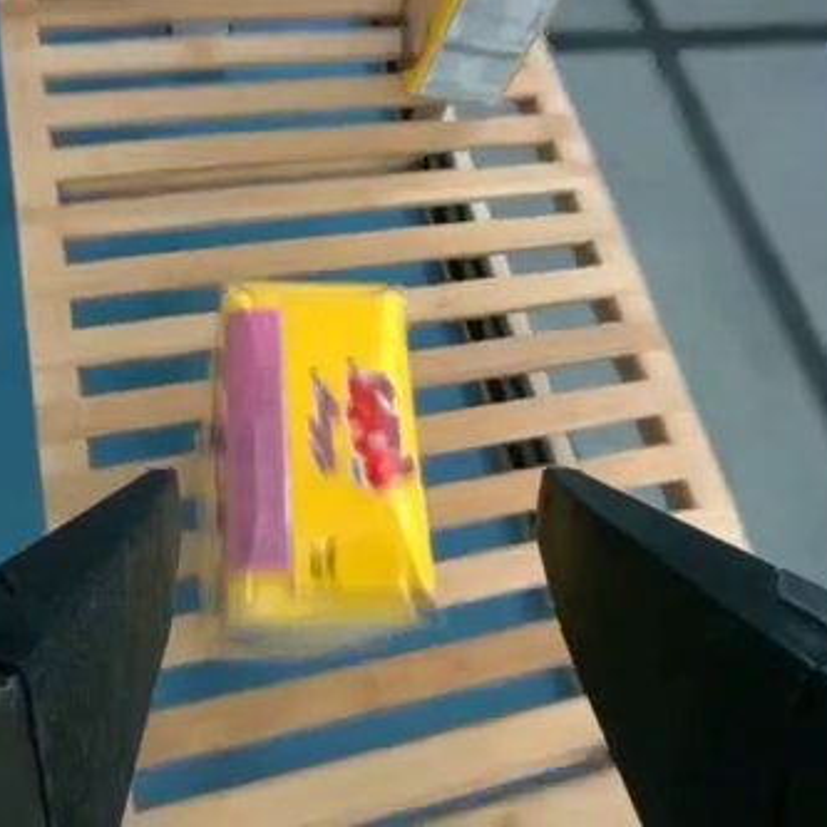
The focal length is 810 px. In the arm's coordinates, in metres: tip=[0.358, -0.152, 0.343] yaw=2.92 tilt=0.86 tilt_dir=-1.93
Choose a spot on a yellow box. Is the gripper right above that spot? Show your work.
Yellow box: pixel (326, 562)
Spot straight below the gripper: (309, 601)
Error right in the image ≈ 0.003 m
Error up in the image ≈ 0.008 m
Image right, in the arm's axes = (cos(yaw), sin(yaw)) = (cos(2.92), sin(2.92)) = (-0.976, 0.220)
Image up, in the arm's axes = (-sin(yaw), cos(yaw)) = (-0.220, -0.976)
Move = error right × image right + error up × image up = 0.003 × (-0.976, 0.220) + 0.008 × (-0.220, -0.976) = (-0.005, -0.007) m
Goal = tip + move = (0.358, -0.152) + (-0.005, -0.007) = (0.353, -0.159) m
Distance to move = √((-0.005)² + (-0.007)²) = 0.009 m
Lined up (within 0.02 m)? 0.009 < 0.02, so yes
